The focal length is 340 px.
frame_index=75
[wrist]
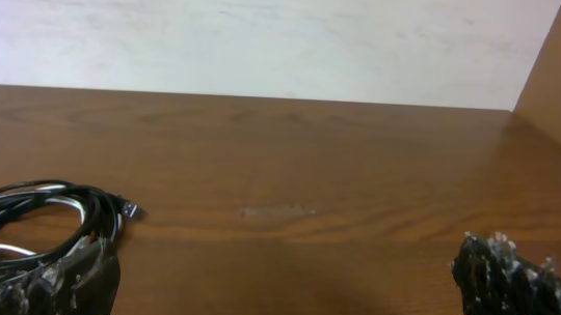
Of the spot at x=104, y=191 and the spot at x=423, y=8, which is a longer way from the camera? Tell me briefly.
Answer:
The spot at x=423, y=8.
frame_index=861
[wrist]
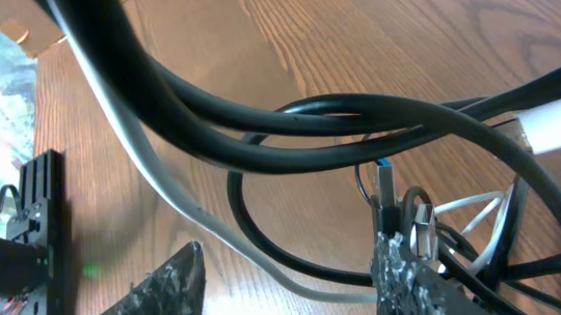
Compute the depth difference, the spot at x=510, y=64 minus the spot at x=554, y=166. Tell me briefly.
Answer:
Around 6.3 cm deeper.
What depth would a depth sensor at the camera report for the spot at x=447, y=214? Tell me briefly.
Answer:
Roughly 32.4 cm from the viewpoint.
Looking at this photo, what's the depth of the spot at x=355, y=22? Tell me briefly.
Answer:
Maybe 48.6 cm.
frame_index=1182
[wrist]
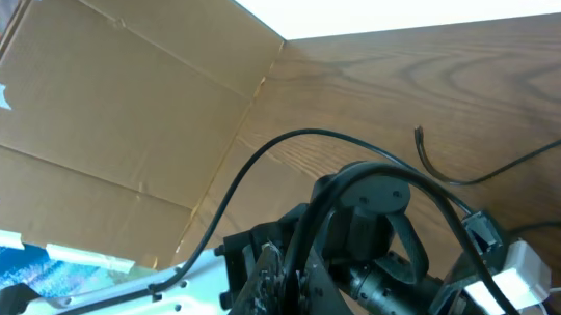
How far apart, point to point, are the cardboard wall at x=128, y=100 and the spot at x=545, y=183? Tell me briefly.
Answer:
Just about 86.7 cm.
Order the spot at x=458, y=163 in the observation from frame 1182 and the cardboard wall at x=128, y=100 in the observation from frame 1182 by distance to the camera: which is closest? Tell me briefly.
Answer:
The spot at x=458, y=163 in the observation from frame 1182 sits closer.
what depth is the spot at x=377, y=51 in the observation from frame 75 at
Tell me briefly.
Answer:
Depth: 59.5 cm.
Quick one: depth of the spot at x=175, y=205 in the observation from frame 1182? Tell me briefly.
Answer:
Depth: 101.1 cm.
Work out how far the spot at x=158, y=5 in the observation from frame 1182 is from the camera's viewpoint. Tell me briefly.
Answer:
Somewhere near 83.9 cm.
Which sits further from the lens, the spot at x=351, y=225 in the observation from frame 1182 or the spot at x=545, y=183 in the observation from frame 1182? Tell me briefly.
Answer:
It's the spot at x=545, y=183 in the observation from frame 1182.
